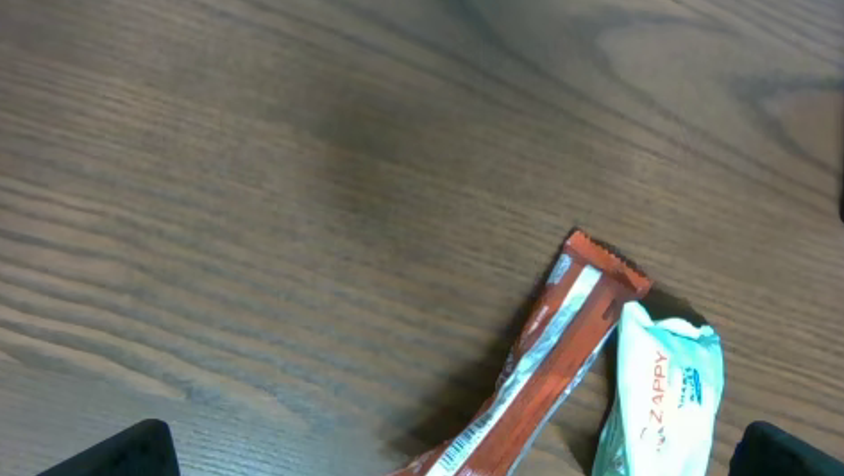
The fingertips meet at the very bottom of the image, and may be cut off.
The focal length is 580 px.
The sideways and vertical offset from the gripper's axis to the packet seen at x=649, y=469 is 4 inches right and 5 inches down.
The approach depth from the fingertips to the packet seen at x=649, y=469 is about 5 inches.
